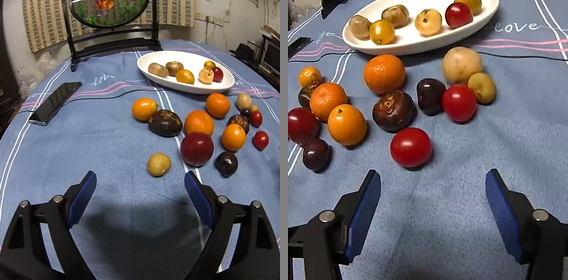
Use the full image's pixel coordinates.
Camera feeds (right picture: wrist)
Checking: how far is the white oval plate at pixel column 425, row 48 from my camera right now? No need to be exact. approximately 241 mm
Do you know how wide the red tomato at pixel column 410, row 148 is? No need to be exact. approximately 32 mm
